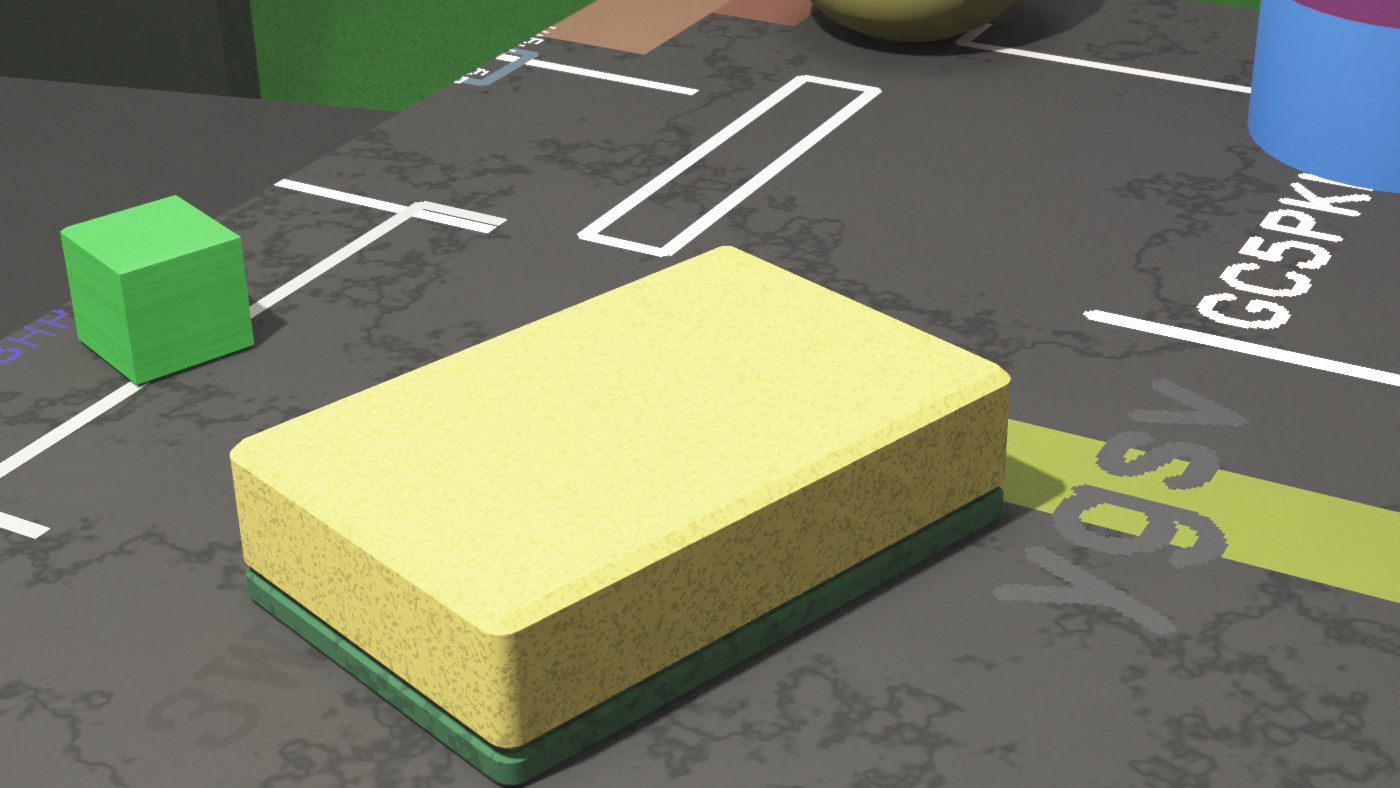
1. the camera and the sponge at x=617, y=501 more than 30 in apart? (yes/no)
no
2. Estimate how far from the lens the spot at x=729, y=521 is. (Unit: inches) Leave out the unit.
13.6
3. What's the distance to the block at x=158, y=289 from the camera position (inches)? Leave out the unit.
17.4
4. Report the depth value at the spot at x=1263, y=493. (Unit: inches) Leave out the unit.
15.9
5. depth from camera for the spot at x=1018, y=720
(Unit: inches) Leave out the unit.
13.7
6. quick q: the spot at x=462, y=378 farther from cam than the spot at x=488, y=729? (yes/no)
yes
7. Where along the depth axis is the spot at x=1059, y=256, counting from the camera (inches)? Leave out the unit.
19.5
